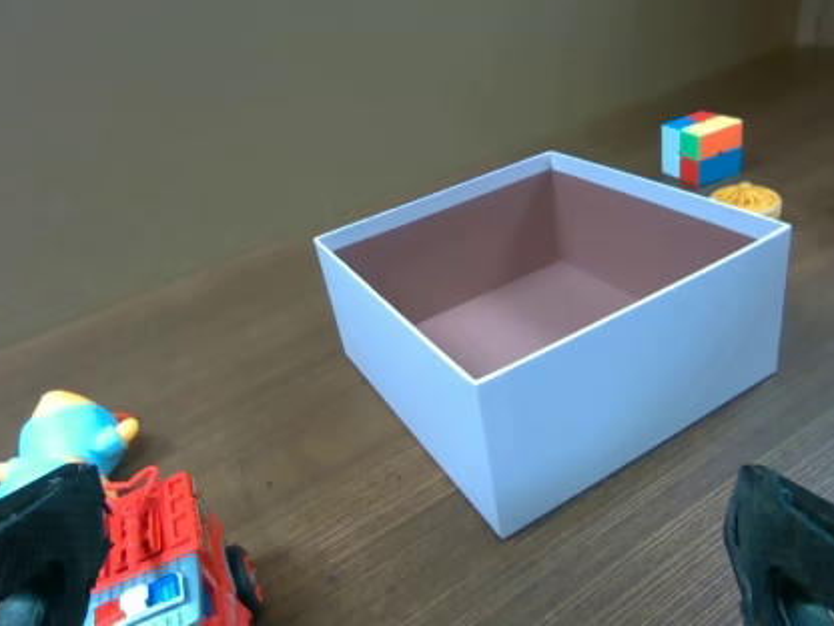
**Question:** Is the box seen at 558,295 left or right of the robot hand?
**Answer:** right

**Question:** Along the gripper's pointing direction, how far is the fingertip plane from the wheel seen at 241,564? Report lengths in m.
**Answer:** roughly 0.121 meters

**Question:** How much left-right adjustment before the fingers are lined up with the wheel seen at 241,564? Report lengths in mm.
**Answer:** left 75 millimeters

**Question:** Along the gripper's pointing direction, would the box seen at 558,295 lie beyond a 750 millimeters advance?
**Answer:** no

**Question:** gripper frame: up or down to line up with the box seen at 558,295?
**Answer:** down

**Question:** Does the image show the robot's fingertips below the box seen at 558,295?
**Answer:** yes

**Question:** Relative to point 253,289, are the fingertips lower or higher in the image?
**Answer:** lower

